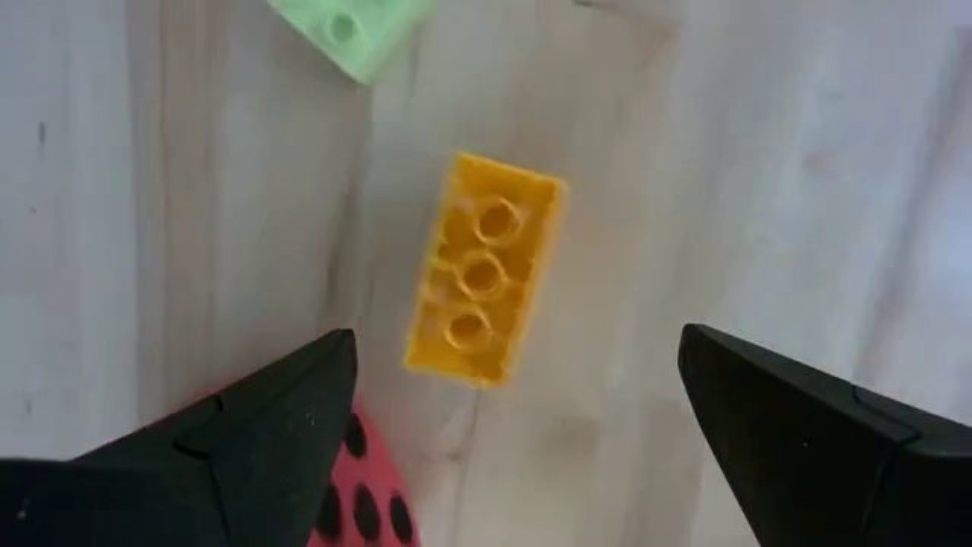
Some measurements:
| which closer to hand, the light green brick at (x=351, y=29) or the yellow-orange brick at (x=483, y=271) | The yellow-orange brick |
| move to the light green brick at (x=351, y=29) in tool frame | Left: 45 mm, up: 69 mm, forward: 45 mm |
